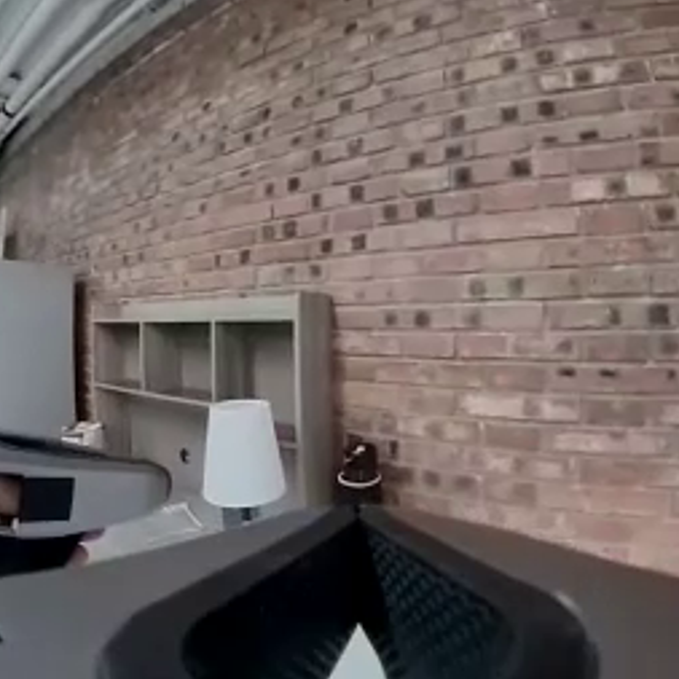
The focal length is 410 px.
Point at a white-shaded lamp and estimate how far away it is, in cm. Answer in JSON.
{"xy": [242, 452], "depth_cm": 68.0}
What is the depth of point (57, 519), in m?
0.135
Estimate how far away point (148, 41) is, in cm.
139.3
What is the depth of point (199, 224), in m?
1.170
